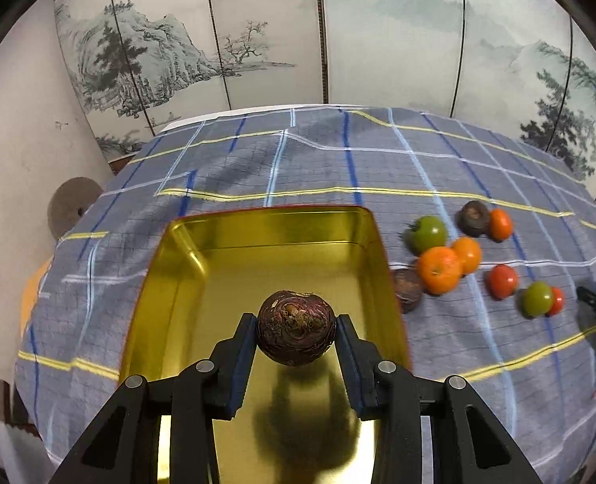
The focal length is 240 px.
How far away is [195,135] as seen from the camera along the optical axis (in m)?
0.442

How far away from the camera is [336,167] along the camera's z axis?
0.314 meters

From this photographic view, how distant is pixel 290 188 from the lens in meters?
0.289

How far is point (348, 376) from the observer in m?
0.079

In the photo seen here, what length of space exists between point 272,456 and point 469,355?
169 millimetres

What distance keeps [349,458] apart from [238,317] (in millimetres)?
140

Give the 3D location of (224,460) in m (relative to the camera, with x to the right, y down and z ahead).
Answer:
(-0.051, 0.151, 0.112)

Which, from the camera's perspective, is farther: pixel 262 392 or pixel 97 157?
pixel 97 157

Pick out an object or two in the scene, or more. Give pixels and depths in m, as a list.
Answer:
- red tomato (501, 281): 0.162 m
- painted folding screen (333, 49): 0.615 m
- green tomato (428, 233): 0.195 m
- dark purple-brown round fruit (296, 327): 0.100 m
- gold tin box (183, 266): 0.216 m
- orange mandarin (439, 269): 0.169 m

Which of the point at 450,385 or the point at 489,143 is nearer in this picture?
the point at 450,385

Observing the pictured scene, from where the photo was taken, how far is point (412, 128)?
1.330 feet

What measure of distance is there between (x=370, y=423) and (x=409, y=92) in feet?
3.094

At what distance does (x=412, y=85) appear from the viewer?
666 millimetres

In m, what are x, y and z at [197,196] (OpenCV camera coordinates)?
(-0.117, -0.054, 0.266)

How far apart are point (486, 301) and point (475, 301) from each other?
0.047 feet

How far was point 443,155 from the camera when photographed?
33.7cm

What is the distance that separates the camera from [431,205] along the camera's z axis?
259 mm

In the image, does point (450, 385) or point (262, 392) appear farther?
point (262, 392)
